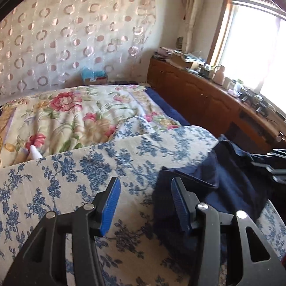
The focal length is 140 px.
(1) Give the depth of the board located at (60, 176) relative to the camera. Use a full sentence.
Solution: In camera coordinates, the board located at (60, 176) has a depth of 7.1 inches.
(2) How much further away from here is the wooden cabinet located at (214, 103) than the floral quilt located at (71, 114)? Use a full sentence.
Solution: Relative to the camera, the wooden cabinet located at (214, 103) is deeper than the floral quilt located at (71, 114) by 16.2 inches.
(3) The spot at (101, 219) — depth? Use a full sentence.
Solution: The spot at (101, 219) appears at a camera distance of 2.7 inches.
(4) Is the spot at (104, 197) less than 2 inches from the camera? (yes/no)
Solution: No.
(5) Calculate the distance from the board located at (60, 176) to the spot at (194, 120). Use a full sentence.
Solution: The spot at (194, 120) lies at a distance from the board located at (60, 176) of about 57.3 inches.
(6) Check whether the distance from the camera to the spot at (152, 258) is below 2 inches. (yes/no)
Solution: No.
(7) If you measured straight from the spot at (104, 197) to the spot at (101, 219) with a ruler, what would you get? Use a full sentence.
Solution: The real-world distance between the spot at (104, 197) and the spot at (101, 219) is approximately 0.8 inches.
